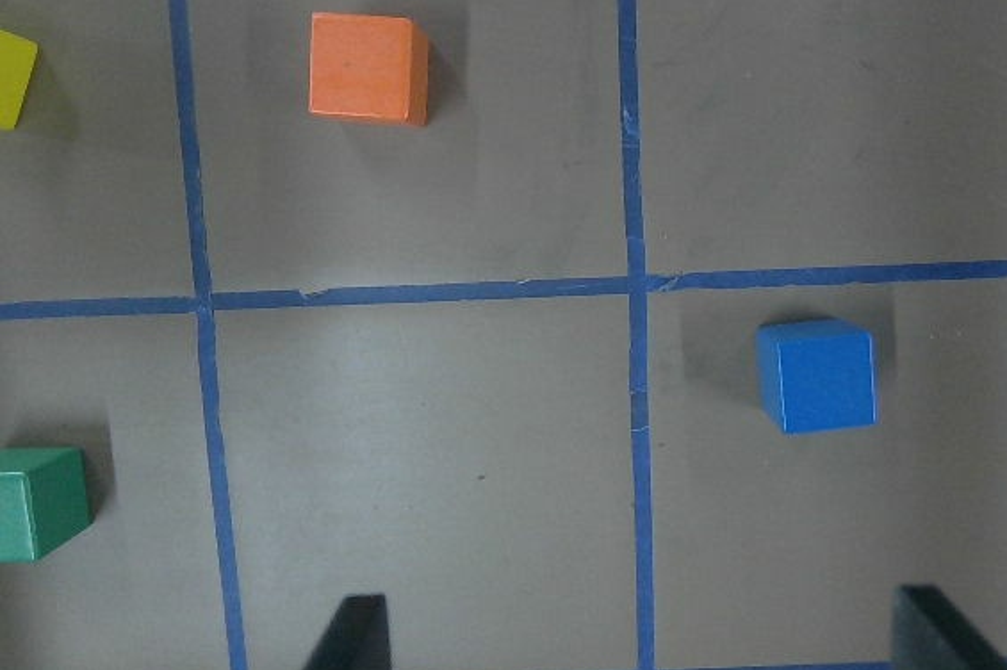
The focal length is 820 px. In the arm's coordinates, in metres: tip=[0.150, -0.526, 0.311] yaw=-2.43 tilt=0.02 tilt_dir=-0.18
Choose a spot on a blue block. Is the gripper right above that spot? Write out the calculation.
Blue block: pixel (813, 364)
Going straight down, the gripper lands at: (604, 369)
Gap right in the picture ≈ 0.106 m
Gap up in the picture ≈ 0.008 m
Picture right, in the arm's axes = (cos(yaw), sin(yaw)) = (cos(-2.43), sin(-2.43)) = (-0.757, -0.653)
Picture up, in the arm's axes = (-sin(yaw), cos(yaw)) = (0.653, -0.757)
Move = gap right · picture right + gap up · picture up = 0.106 · (-0.757, -0.653) + 0.008 · (0.653, -0.757) = (-0.075, -0.075) m
New position = tip + move = (0.150, -0.526) + (-0.075, -0.075) = (0.075, -0.601) m
Length of the move = √((-0.075)² + (-0.075)²) = 0.106 m
Lined up (within 0.02 m)? 0.106 ≥ 0.02, so no
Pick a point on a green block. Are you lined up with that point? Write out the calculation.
Green block: pixel (45, 510)
Going straight down, the gripper lands at: (604, 369)
Gap right in the picture ≈ -0.305 m
Gap up in the picture ≈ -0.067 m
Picture right, in the arm's axes = (cos(yaw), sin(yaw)) = (cos(-2.43), sin(-2.43)) = (-0.757, -0.653)
Picture up, in the arm's axes = (-sin(yaw), cos(yaw)) = (0.653, -0.757)
Move = gap right · picture right + gap up · picture up = -0.305 · (-0.757, -0.653) + (-0.067) · (0.653, -0.757) = (0.187, 0.250) m
New position = tip + move = (0.150, -0.526) + (0.187, 0.250) = (0.337, -0.276) m
Length of the move = √(0.187² + 0.250²) = 0.312 m
Lined up (within 0.02 m)? 0.312 ≥ 0.02, so no
